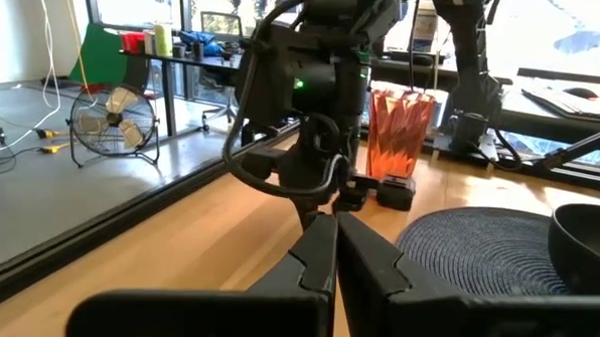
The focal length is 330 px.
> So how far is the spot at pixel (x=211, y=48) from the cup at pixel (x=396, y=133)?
80.5 inches or so.
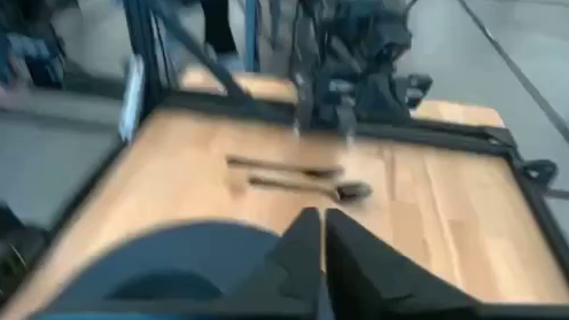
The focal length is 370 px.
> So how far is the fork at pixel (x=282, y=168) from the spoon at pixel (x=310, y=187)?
2.7 inches or so.
